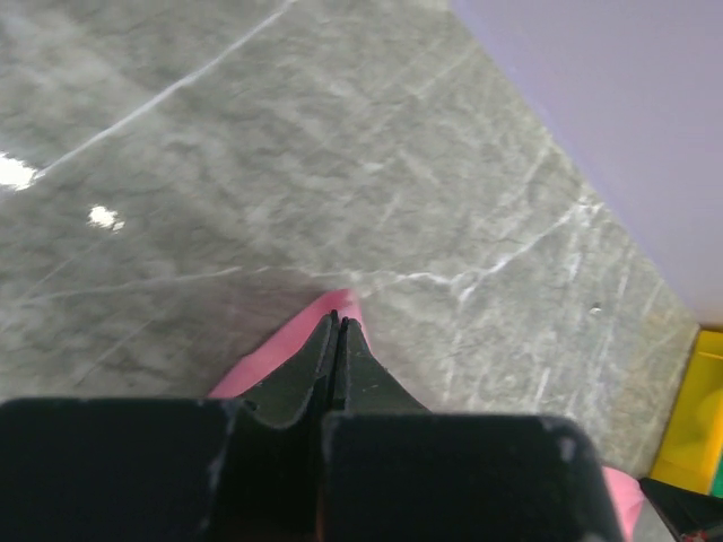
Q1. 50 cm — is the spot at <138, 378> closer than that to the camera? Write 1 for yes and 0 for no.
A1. 1

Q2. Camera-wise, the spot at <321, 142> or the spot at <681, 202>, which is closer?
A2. The spot at <321, 142>

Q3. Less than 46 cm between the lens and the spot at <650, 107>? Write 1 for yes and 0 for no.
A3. 1

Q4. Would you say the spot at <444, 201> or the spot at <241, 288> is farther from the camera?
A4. The spot at <444, 201>

